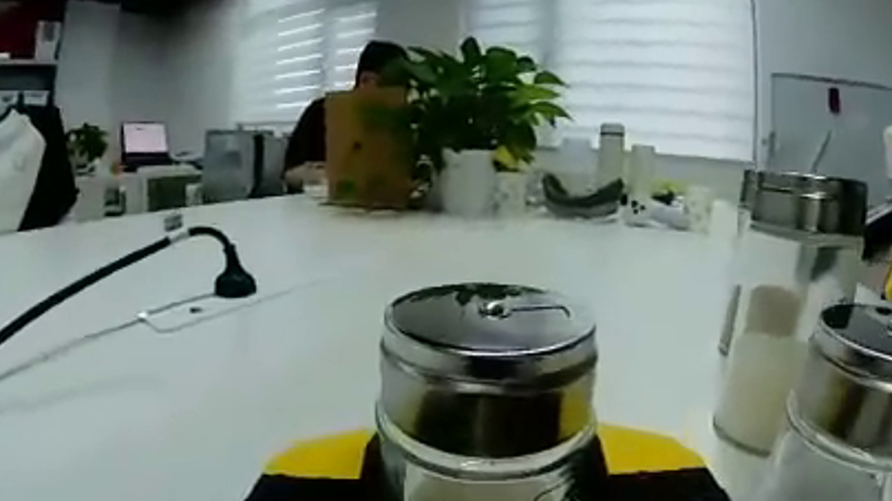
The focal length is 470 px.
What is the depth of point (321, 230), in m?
0.661
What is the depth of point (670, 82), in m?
2.216
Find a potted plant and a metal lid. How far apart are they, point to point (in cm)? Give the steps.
Potted plant: at (480, 100), depth ≈ 86.8 cm
Metal lid: at (813, 204), depth ≈ 14.6 cm
Offset across the image ≈ 27.1 cm
Depth offset = 86.8 - 14.6 = 72.2 cm
Distance = √(offset across the image² + depth offset²) = √(27.1² + 72.2²) = 77.1 cm
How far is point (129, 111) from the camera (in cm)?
359.2
